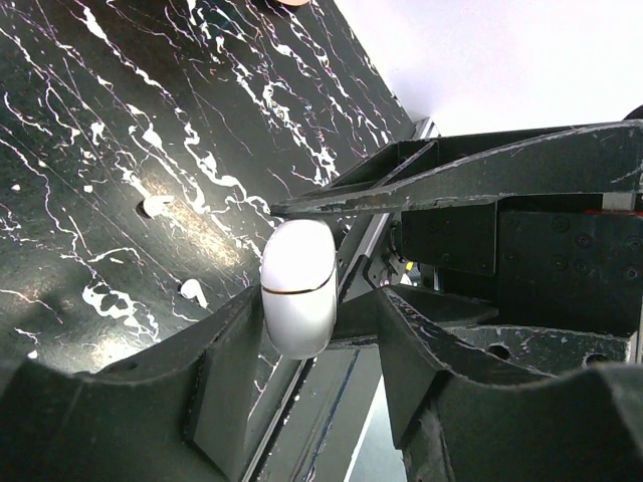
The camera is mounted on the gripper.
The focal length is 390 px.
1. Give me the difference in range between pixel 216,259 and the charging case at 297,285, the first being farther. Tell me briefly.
Close to 286 mm.
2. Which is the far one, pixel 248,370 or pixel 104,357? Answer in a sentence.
Pixel 104,357 is farther.
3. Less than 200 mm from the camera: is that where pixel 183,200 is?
nope
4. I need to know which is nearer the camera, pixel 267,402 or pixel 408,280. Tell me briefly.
Pixel 267,402, by the look of it.
